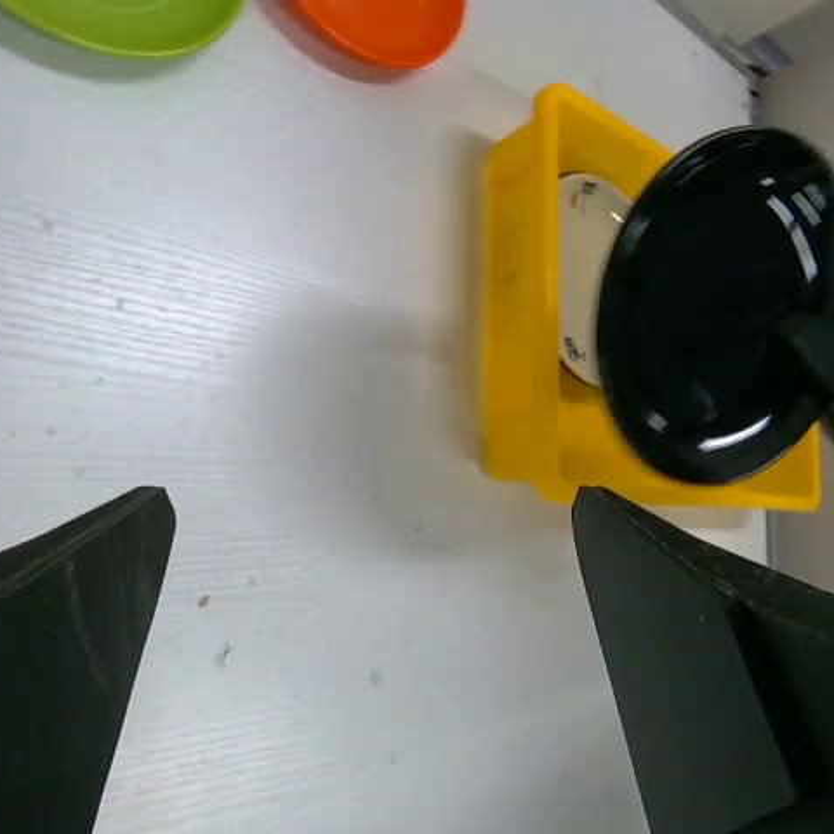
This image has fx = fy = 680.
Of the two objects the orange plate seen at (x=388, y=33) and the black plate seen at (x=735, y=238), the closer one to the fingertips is the black plate.
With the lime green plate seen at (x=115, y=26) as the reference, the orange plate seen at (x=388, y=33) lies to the right in the picture.
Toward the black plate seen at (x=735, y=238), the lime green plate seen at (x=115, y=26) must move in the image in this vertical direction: down.
